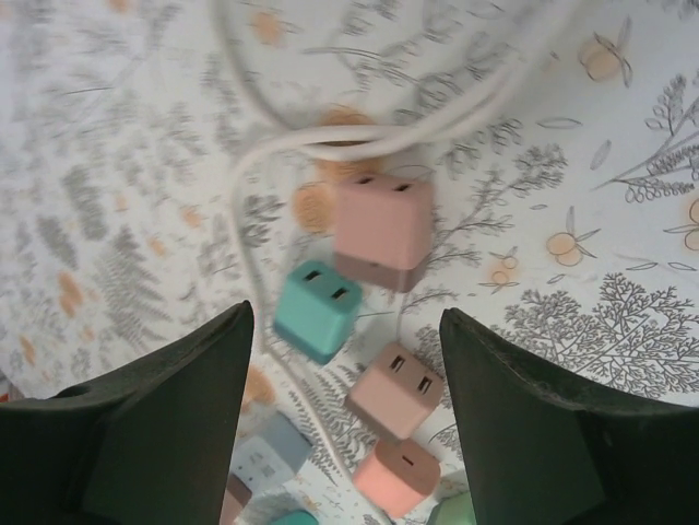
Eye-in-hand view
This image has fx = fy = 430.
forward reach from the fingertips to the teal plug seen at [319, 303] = 4.5 cm.
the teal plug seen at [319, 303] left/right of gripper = Left.
